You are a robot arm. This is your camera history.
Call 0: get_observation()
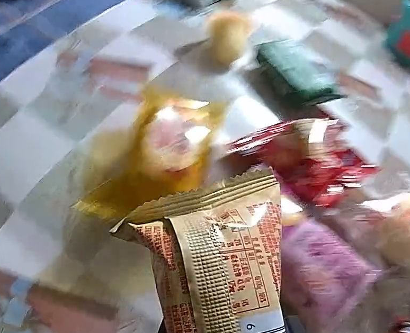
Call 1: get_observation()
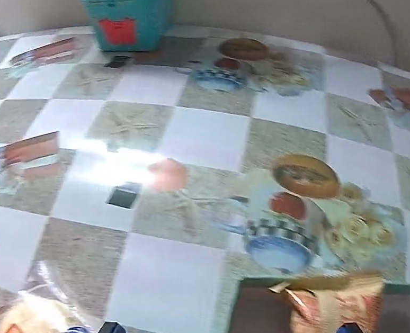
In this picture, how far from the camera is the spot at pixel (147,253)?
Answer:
204 mm
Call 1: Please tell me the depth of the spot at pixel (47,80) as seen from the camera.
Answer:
324 mm
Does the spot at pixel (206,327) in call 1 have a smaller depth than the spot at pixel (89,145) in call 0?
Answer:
Yep
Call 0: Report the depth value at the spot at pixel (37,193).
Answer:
199 mm
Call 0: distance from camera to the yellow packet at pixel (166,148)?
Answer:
184 mm
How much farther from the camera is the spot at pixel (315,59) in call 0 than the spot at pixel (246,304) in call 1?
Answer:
154 mm
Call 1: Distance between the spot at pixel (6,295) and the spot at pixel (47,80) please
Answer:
233 mm
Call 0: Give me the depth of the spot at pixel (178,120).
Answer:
196 mm
